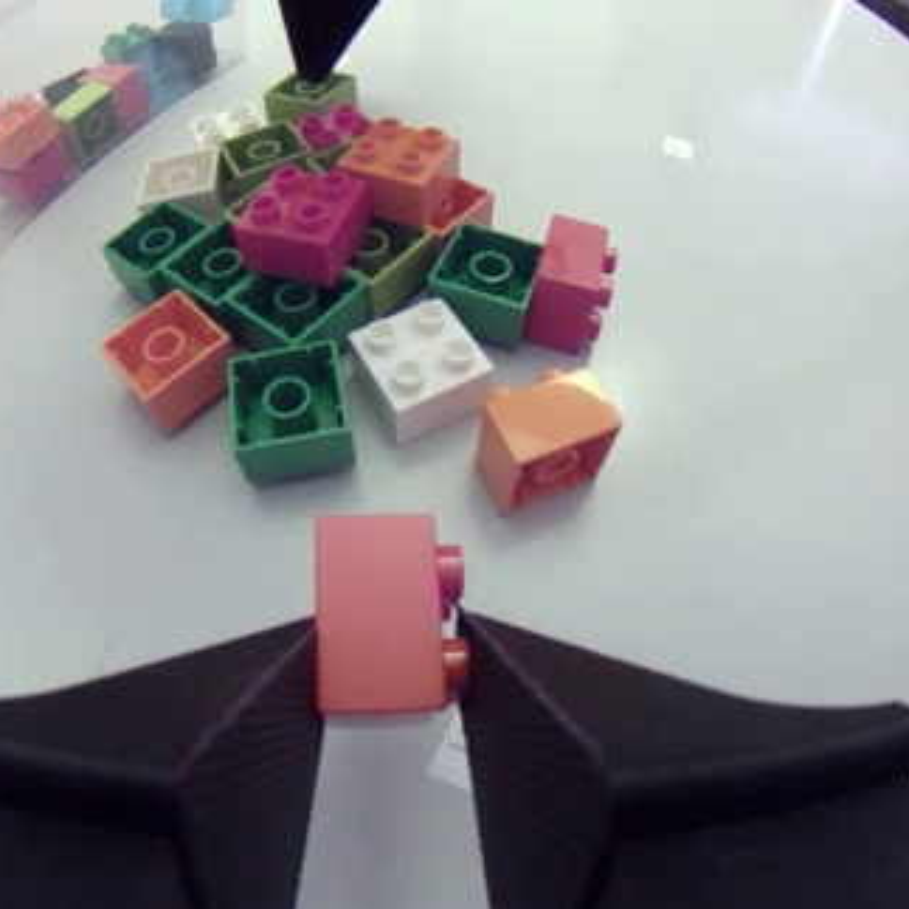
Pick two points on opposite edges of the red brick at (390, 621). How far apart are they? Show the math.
True size ≈ 3.0 cm
Endpoints: (387, 517), (393, 713)
Apparent size = √((393 - 387)² + (713 - 517)²) = 196 px
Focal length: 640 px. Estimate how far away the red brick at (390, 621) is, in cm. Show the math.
Depth = focal length × true size / apparent size = 640 × 3.0 / 196 = 9.8 cm
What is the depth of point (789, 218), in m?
0.24
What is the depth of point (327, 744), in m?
0.15
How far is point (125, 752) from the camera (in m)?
0.04
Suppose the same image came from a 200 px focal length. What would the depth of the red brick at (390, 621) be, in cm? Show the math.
Depth = focal length × true size / apparent size = 200 × 3.0 / 196 = 3.1 cm
